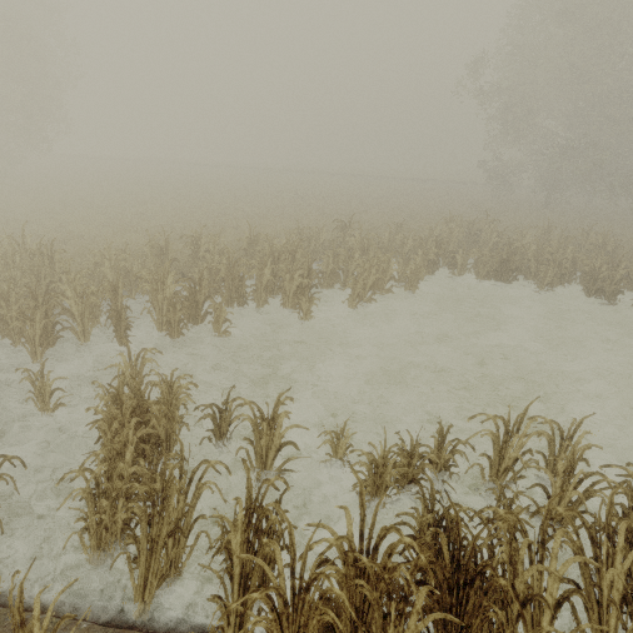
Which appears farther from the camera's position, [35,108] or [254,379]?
[35,108]

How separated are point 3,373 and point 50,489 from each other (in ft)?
11.9

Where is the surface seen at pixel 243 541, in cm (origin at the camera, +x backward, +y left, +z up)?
(-388, 70, -209)

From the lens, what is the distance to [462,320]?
1342cm

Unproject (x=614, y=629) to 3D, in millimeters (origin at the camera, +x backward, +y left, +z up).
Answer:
(-4193, -2803, -2942)

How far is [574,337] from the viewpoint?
42.4 ft

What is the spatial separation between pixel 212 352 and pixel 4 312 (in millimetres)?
4610

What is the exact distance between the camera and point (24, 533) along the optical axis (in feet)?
17.6

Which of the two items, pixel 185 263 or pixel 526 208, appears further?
pixel 526 208

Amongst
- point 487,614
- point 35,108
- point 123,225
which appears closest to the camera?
point 487,614

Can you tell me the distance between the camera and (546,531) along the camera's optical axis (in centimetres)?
416

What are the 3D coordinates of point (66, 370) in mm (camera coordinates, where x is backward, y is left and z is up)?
(-8443, 5412, -1159)

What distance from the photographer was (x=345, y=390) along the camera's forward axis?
9.30m

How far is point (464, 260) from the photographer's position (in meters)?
15.6

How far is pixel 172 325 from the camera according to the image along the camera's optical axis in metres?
9.57

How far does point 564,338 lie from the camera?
12.8 m

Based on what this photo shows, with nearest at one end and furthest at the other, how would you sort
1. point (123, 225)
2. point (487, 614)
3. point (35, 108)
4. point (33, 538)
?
point (487, 614)
point (33, 538)
point (123, 225)
point (35, 108)

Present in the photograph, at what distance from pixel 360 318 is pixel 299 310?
1.95m

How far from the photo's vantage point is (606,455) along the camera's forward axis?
8.13 meters

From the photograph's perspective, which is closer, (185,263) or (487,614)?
(487,614)
